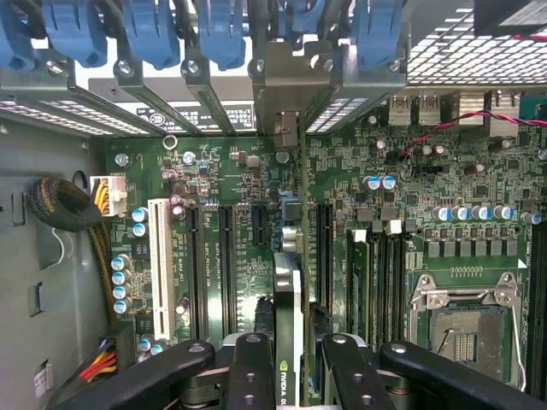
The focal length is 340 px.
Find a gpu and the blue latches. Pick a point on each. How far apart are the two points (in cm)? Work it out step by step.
Gpu: pixel (291, 289), depth ≈ 14.2 cm
Blue latches: pixel (154, 34), depth ≈ 8.7 cm
Offset in the image plane ≈ 8.8 cm
Depth offset = 14.2 - 8.7 = 5.5 cm
Total distance = sqrt(offset in the image plane^2 + depth offset^2) = sqrt(8.8^2 + 5.5^2) = 10.4 cm
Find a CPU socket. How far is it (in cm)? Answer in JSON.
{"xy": [461, 316], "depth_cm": 22.2}
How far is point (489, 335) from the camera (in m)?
0.22
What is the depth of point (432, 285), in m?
0.22
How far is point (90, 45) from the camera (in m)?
0.09
